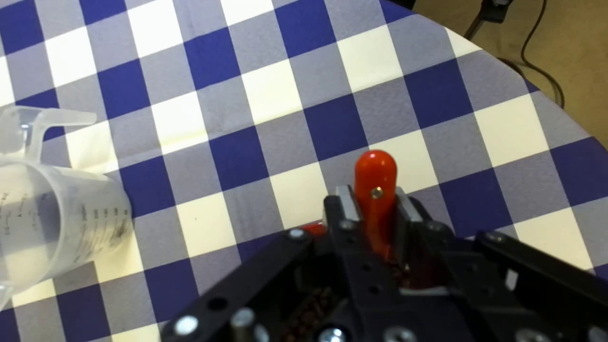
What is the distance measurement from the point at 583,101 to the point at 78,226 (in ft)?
3.965

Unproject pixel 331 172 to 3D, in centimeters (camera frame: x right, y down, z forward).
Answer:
(2.2, 0.1, 27.4)

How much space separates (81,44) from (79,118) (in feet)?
0.331

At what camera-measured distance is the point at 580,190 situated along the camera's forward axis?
0.250m

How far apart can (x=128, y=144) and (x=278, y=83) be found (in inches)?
5.43

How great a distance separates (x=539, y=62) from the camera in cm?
99.1

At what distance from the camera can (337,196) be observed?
159 mm

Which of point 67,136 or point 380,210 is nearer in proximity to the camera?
point 380,210

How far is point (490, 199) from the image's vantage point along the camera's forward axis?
25.7 cm

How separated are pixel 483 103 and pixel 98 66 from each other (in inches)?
12.58

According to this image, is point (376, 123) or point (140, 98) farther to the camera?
point (140, 98)

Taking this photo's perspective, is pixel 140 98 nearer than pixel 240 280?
No

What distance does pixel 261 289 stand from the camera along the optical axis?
9.3 cm

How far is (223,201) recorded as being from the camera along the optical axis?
0.929ft

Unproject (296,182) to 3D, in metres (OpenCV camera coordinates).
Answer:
(-0.005, 0.009, 0.277)

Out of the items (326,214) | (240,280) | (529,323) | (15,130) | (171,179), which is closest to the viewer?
(529,323)

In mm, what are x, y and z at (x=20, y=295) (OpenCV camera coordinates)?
(-245, 108, 301)

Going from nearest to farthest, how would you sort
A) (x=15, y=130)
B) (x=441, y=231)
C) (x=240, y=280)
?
(x=240, y=280)
(x=441, y=231)
(x=15, y=130)

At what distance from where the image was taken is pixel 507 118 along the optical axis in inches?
10.22

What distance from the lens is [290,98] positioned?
281 mm

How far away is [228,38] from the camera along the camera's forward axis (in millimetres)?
290

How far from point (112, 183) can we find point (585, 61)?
121.1cm

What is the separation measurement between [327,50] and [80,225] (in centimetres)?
21.6
